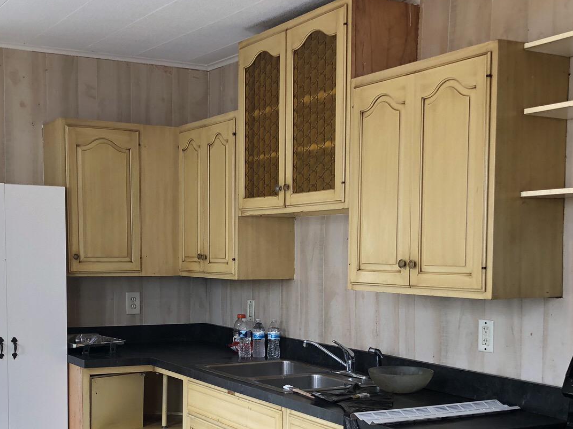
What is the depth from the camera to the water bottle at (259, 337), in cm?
446.8
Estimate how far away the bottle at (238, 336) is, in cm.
456.1
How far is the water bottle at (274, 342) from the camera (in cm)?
435.2
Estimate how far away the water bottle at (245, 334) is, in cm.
445.7
